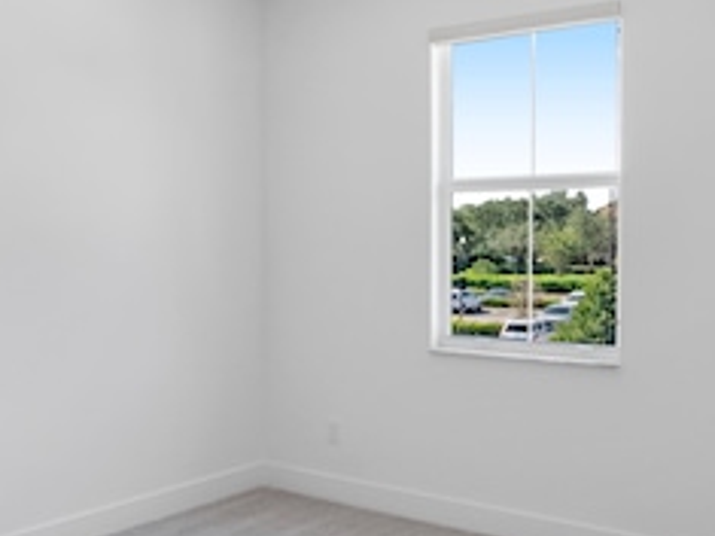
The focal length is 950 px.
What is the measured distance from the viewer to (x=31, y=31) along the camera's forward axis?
383 cm

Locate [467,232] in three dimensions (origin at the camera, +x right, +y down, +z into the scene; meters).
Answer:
(0.49, -0.17, 4.73)

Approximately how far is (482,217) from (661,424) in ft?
3.94

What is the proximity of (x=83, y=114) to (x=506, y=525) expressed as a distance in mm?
2644

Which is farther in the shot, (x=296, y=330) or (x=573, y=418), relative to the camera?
(x=296, y=330)

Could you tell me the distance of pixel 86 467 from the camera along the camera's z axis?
413 centimetres

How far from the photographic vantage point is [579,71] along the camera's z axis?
4387 mm

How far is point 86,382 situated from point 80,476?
0.42 m

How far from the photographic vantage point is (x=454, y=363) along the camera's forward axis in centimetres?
462

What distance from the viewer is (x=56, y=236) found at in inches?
157

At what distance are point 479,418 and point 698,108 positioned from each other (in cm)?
161

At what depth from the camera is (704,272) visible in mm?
4046

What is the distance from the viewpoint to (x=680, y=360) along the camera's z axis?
161 inches

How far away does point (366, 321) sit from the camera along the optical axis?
4.85m

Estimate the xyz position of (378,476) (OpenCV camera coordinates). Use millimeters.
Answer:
(76, 1036, 4837)

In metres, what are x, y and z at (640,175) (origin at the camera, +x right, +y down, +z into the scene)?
(1.11, -0.38, 4.15)

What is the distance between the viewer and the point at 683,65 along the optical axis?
13.3ft

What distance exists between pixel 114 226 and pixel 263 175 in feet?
3.71

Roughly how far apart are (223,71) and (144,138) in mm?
697
